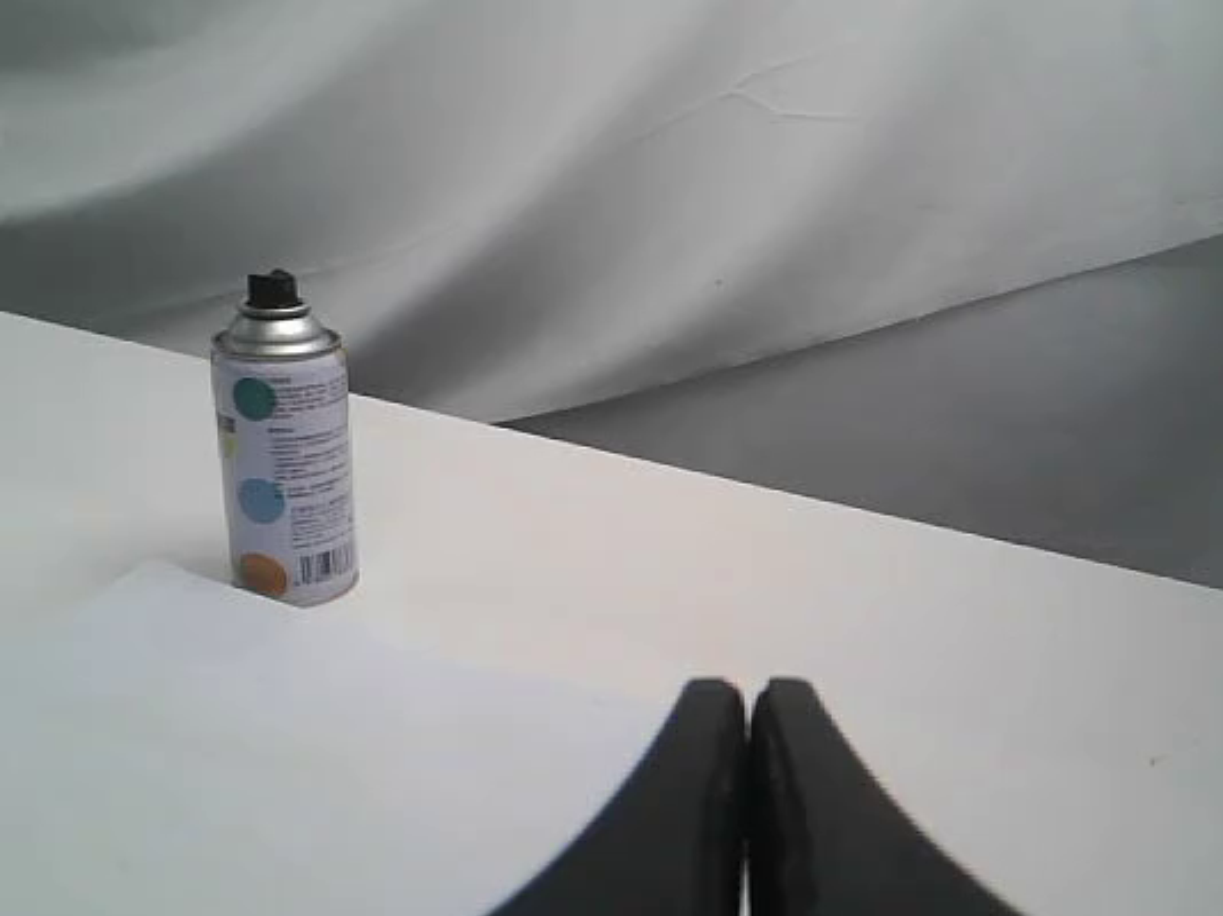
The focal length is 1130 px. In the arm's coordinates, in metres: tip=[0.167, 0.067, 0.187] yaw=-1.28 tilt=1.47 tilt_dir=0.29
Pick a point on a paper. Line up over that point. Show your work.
Paper: at (253, 779)
Where the gripper would land: below the picture
Gap right in the picture ≈ -0.168 m
Gap up in the picture ≈ 0.253 m
Picture right, in the arm's axes = (cos(yaw), sin(yaw)) = (cos(-1.28), sin(-1.28)) = (0.287, -0.958)
Picture up, in the arm's axes = (-sin(yaw), cos(yaw)) = (0.958, 0.287)
Move = gap right × picture right + gap up × picture up = -0.168 × (0.287, -0.958) + 0.253 × (0.958, 0.287) = (0.194, 0.234) m
New position = tip + move = (0.167, 0.067) + (0.194, 0.234) = (0.361, 0.301) m
Length of the move = √(0.194² + 0.234²) = 0.304 m
Lined up before the move (within 0.02 m)? 0.304 ≥ 0.02, so no
